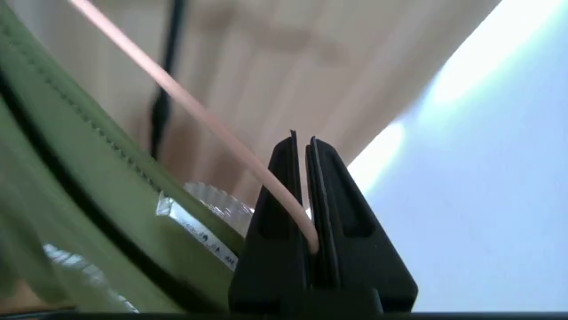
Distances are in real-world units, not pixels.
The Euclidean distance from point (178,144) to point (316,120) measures 45.4 cm.
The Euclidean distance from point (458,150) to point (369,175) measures 31.2 cm.
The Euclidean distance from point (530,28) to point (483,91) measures 15.5 cm.
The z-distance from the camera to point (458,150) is 76.1 cm.
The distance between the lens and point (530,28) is 64.2 cm.
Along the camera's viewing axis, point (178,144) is 93.9 cm out.
